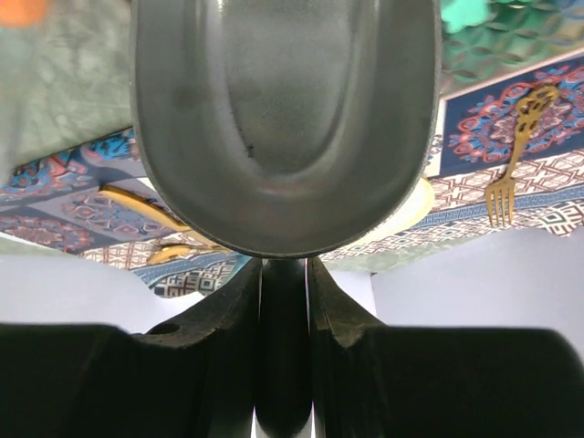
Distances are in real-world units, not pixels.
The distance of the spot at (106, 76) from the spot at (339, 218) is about 15.4 cm.
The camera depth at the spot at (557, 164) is 32.0 cm.
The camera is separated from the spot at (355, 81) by 11.7 cm.
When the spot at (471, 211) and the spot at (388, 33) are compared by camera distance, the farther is the spot at (471, 211).
